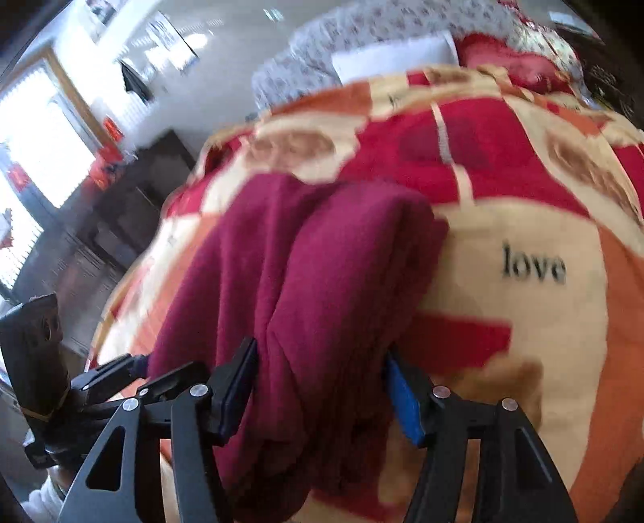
Looking at this photo, what's the depth of point <436, 291>?
Answer:
16.0 cm
Looking at this photo, what's the depth of point <236, 468>?
Answer:
8.8 cm
Looking at this photo, what's the depth of point <413, 417>?
Answer:
6.9 cm
Looking at this photo, what's the depth of point <468, 291>?
Answer:
14.7 cm
Looking at this photo, what's the depth of point <158, 370>?
Answer:
14.4 cm
Looking at this photo, what's the depth of point <316, 114>?
Answer:
40.4 cm
